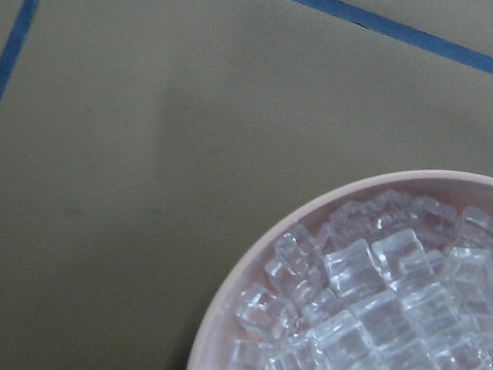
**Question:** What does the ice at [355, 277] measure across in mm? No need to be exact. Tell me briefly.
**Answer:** 23 millimeters wide.

